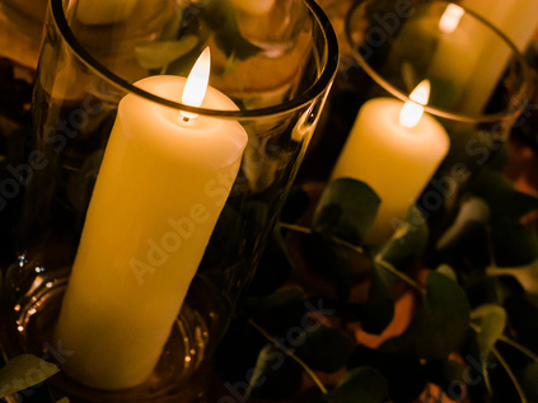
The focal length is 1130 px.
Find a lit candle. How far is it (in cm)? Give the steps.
Location: (148, 229)
Endpoints: (94, 387), (206, 51)
Size in the image = sqrt((206 - 94)^2 + (387 - 51)^2) = 354 px
True size: about 15.1 cm
Distance from the camera = focal length * true size / size in the image = 1130 * 15.1 / 354 = 48.2 cm
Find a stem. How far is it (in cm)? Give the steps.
Location: (289, 355)
Endpoints: (248, 318), (327, 390)
Size in the image = sqrt((327 - 248)^2 + (390 - 318)^2) = 107 px
True size: about 5.4 cm
Distance from the camera = focal length * true size / size in the image = 1130 * 5.4 / 107 = 57.0 cm
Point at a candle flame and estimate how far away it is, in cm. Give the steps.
Location: (197, 83)
Endpoints: (186, 117), (207, 47)
Size in the image = sqrt((207 - 186)^2 + (117 - 47)^2) = 73 px
True size: about 3.1 cm
Distance from the camera = focal length * true size / size in the image = 1130 * 3.1 / 73 = 48.0 cm
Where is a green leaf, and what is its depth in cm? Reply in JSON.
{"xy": [10, 380], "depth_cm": 46.3}
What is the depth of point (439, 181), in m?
0.707
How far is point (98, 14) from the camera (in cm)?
51.2
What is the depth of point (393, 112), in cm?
68.2
